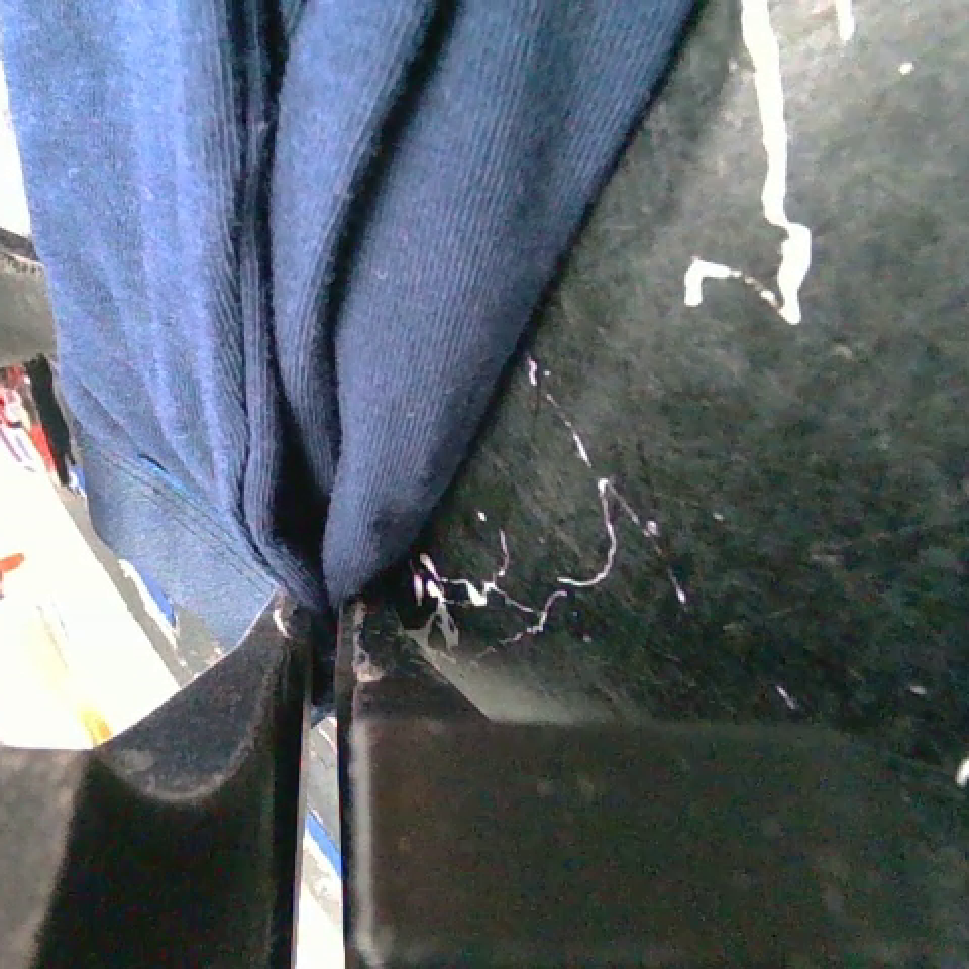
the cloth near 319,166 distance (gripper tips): 0.079 meters
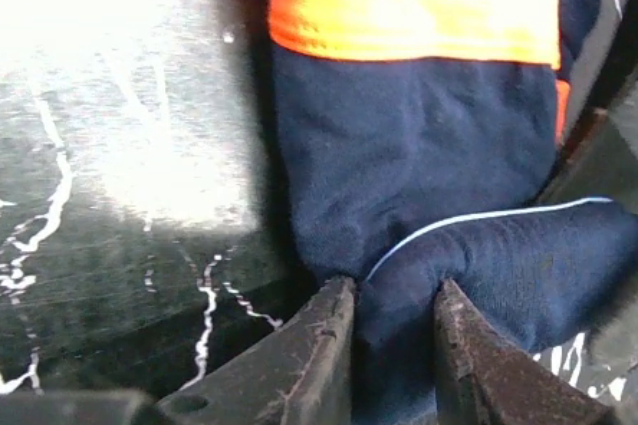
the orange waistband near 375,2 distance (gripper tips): 0.066 meters
